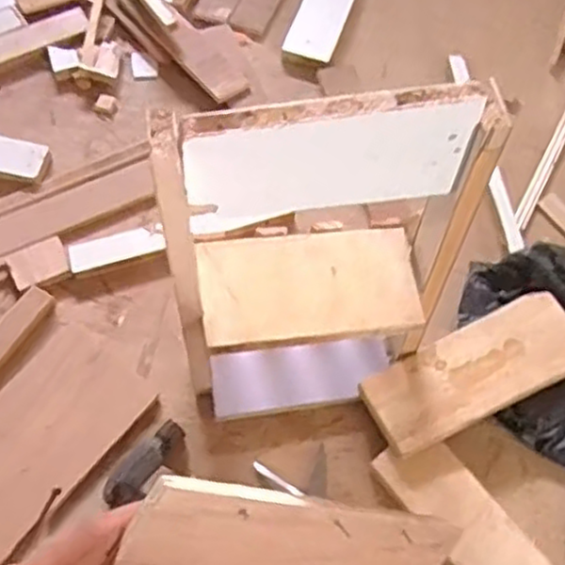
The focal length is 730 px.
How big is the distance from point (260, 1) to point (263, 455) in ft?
2.036

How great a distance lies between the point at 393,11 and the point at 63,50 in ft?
1.465

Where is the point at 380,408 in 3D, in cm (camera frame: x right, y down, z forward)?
(9.3, 11.9, 69.9)

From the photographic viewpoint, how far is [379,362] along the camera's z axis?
74.8cm

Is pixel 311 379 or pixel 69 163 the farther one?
pixel 69 163

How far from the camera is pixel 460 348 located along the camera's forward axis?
28.44 inches

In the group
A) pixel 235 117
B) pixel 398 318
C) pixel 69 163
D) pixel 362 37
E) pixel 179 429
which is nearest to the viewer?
pixel 235 117

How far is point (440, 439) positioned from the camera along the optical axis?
691mm

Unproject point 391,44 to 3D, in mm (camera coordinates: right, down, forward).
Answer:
(146, -320, 967)

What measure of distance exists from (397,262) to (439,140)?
184 millimetres

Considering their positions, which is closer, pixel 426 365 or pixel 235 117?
pixel 235 117

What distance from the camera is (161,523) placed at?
0.353m

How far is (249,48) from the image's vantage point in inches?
36.97

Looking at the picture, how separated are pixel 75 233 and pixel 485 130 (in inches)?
19.98

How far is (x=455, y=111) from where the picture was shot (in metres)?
0.427

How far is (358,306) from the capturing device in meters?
0.594

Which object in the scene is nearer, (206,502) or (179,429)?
(206,502)

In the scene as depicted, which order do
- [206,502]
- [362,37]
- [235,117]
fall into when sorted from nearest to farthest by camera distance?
[206,502] < [235,117] < [362,37]

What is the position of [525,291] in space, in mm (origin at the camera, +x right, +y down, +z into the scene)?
(254, 9, 767)

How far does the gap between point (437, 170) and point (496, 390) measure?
31.0 centimetres

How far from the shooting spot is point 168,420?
714mm

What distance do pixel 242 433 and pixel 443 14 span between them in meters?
0.643

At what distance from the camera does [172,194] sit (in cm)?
43.0
